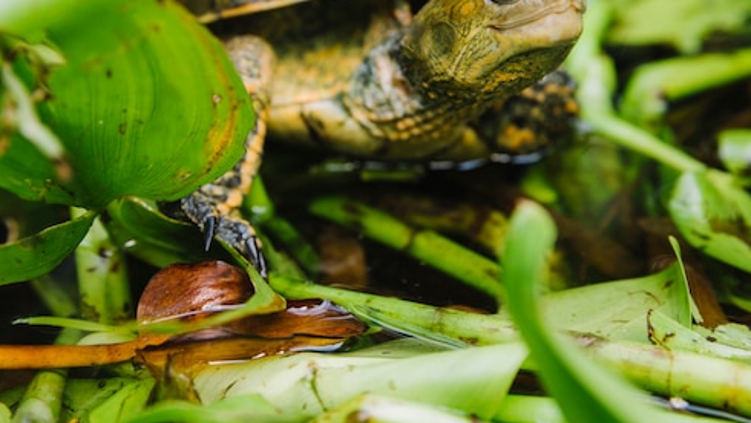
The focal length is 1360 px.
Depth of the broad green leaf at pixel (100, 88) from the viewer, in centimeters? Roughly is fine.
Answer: 33cm
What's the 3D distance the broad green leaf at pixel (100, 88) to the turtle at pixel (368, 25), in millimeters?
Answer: 157mm
